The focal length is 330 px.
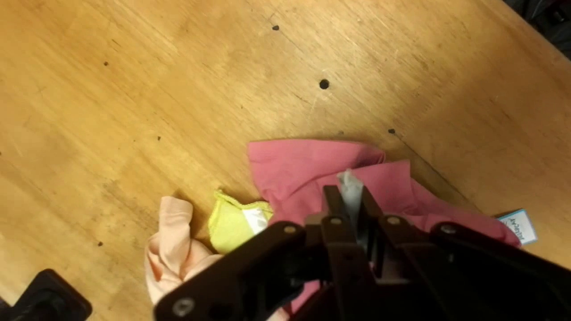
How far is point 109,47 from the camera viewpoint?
337 mm

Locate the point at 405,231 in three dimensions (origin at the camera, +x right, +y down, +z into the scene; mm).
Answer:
(43, 25, 120)

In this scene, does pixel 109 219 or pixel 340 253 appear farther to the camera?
pixel 109 219

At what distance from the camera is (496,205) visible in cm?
30.7

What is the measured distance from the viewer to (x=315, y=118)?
0.319 meters

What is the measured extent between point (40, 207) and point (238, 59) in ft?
0.947

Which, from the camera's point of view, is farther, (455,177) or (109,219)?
(109,219)

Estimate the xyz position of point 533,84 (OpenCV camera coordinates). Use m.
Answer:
(0.216, -0.069, 0.287)

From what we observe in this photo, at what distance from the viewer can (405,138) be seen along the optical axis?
310 mm

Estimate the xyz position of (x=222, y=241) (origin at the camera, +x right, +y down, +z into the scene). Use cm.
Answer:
(-6.8, 8.4, 34.6)

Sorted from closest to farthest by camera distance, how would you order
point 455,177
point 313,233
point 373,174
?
point 313,233
point 373,174
point 455,177

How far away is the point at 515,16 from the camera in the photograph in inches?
11.03

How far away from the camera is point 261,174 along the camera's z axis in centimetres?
32.9

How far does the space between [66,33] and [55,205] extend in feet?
0.623

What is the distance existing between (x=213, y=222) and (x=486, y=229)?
0.831 feet

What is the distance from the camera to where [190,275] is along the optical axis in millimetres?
318

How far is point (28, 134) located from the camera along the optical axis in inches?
14.39

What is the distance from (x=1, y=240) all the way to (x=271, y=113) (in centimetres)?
36.2

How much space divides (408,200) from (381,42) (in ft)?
0.480

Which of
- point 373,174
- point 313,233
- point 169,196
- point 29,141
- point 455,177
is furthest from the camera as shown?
point 29,141

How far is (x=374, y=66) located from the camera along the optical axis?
304 millimetres

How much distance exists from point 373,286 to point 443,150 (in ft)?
0.844
